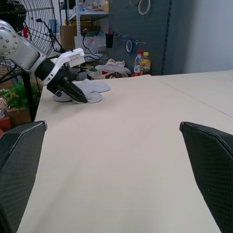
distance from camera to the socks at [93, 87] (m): 0.574
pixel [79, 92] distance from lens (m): 0.445
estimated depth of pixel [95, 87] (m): 0.575
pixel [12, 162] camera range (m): 0.062
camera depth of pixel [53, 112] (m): 0.433
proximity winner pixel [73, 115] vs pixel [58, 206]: pixel [58, 206]
